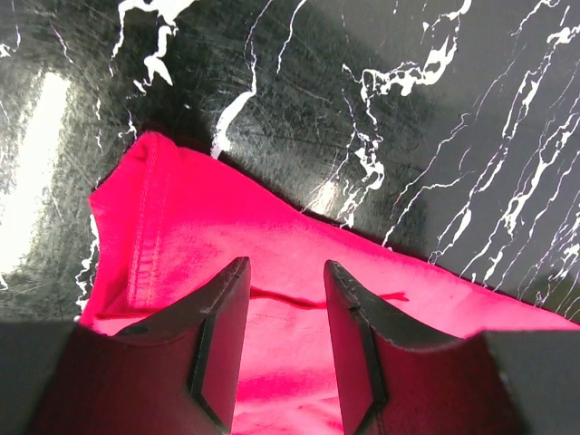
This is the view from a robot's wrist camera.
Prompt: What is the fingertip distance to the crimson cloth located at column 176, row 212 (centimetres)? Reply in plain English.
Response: The distance from the fingertips to the crimson cloth is 5.5 cm.

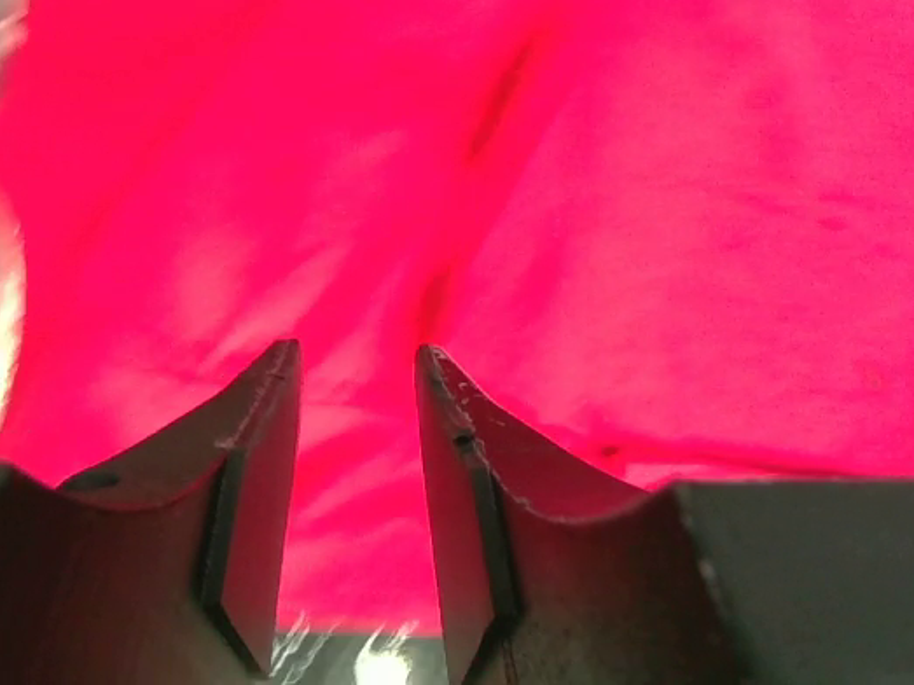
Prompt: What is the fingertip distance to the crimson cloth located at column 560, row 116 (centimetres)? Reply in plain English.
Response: The distance from the fingertips to the crimson cloth is 13.6 cm.

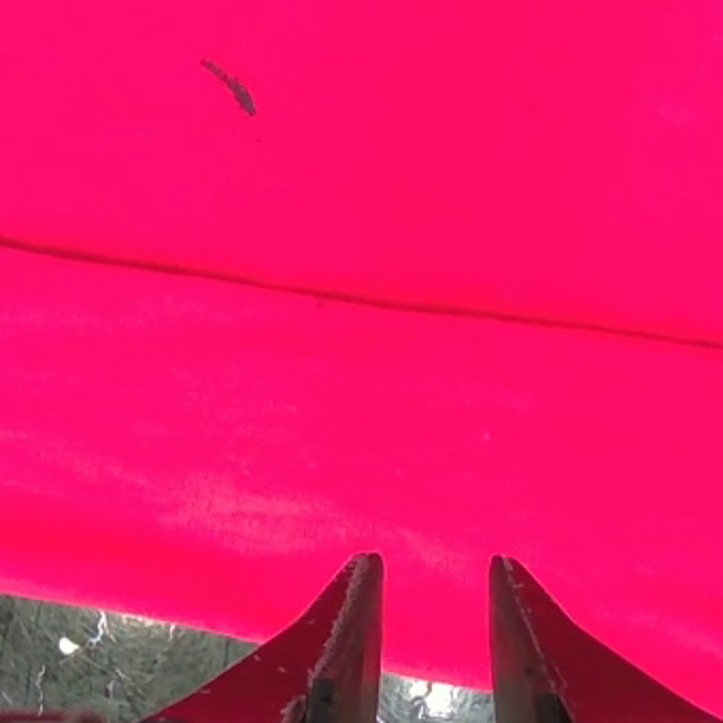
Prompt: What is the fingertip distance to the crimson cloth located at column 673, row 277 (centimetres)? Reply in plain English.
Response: The distance from the fingertips to the crimson cloth is 12.1 cm.

